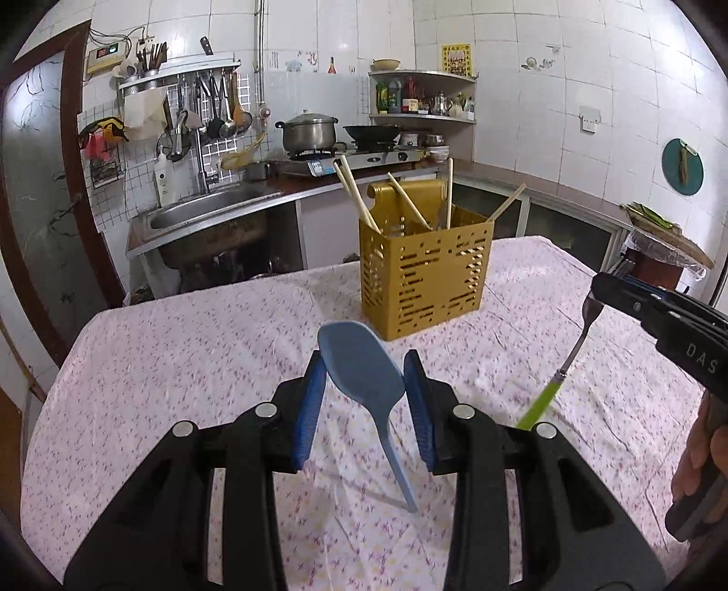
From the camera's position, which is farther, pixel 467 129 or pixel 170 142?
pixel 467 129

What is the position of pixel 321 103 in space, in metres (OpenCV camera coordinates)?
(-0.252, -1.125, 1.419)

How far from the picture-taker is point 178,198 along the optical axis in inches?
42.32

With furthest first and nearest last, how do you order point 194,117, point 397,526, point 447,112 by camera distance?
point 447,112 > point 194,117 > point 397,526

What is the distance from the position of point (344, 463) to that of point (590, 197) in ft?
5.942

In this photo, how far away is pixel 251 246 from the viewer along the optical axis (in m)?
0.997

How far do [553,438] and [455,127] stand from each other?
2.228m

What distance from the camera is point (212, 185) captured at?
1.134m

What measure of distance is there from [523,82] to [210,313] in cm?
209.1

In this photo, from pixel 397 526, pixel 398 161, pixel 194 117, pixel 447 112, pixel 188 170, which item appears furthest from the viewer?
pixel 447 112

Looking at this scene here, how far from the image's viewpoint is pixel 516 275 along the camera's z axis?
1.455 ft

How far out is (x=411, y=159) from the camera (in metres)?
1.390

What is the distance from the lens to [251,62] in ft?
3.305

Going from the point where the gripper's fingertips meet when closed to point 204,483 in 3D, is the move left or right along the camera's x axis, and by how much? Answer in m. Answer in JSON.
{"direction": "left", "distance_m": 0.042}

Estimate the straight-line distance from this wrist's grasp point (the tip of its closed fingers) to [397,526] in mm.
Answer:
148

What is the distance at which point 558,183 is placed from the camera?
1400 millimetres

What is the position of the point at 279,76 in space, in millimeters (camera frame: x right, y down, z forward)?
(-460, -1162, 1154)

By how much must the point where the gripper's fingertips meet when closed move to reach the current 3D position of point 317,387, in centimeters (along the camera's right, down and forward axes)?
(-1.7, 0.2, -3.0)

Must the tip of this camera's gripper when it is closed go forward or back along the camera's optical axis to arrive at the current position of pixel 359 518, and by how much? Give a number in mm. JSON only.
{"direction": "forward", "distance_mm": 31}

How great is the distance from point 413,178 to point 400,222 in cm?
113.0

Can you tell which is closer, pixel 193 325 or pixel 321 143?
pixel 193 325

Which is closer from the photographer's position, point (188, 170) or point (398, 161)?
point (188, 170)

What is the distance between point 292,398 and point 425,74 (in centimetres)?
203.6

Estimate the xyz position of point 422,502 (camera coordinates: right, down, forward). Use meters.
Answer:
(0.046, 0.167, 0.170)

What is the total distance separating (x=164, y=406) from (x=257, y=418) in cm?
26.7

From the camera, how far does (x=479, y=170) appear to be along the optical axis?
1.462m

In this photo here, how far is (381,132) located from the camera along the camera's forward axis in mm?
1332
